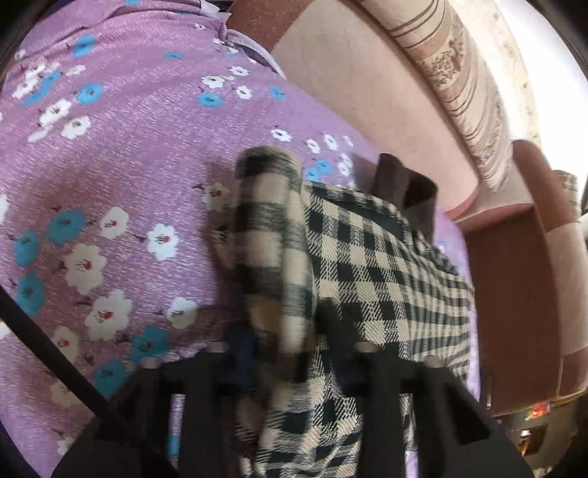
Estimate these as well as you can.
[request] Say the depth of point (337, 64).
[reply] 10.3 inches
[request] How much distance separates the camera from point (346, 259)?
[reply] 5.6 inches
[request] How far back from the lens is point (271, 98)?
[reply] 8.2 inches
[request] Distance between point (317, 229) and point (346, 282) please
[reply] 1.4 inches
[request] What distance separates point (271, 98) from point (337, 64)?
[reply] 6.3 inches
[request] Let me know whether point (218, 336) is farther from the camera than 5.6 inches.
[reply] no
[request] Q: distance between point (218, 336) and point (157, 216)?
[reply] 2.8 inches
